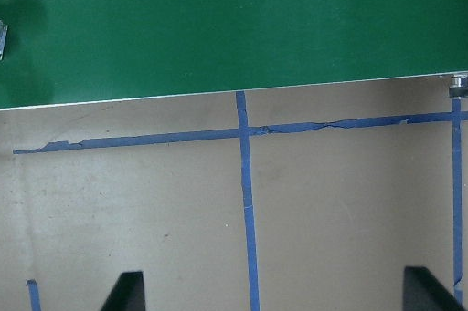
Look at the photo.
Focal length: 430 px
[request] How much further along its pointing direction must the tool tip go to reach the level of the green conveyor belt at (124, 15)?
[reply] 238 mm or so.
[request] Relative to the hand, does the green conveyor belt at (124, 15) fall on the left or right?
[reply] Should be left.
